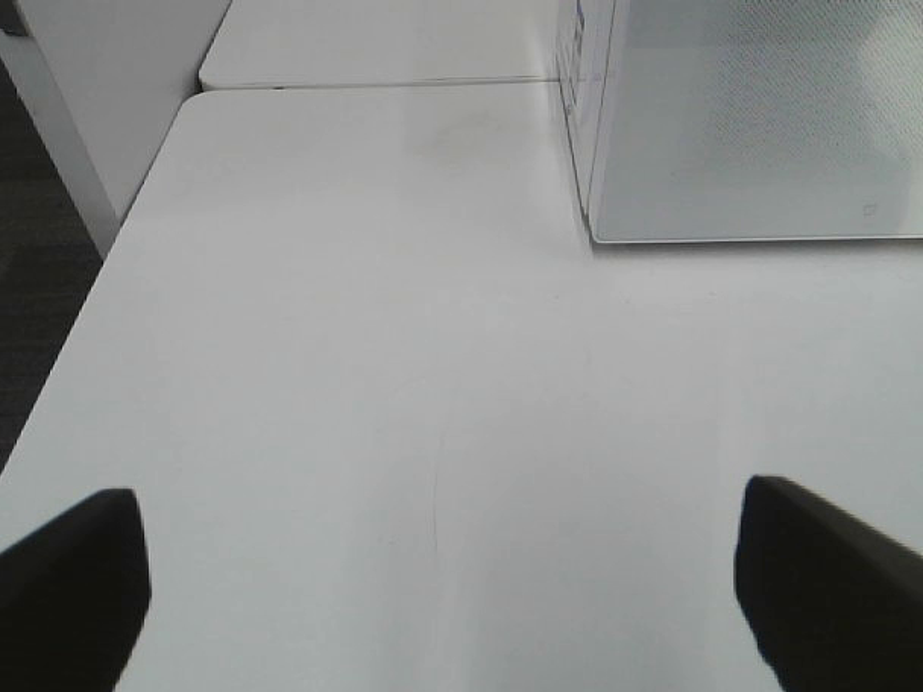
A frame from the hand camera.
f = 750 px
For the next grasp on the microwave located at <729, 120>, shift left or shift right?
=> right
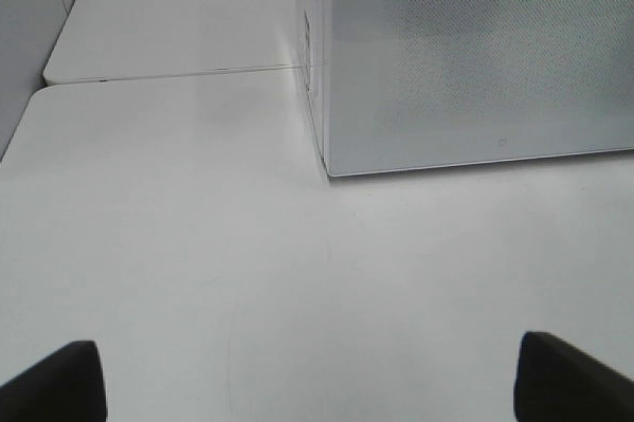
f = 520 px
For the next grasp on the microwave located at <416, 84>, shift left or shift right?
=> right
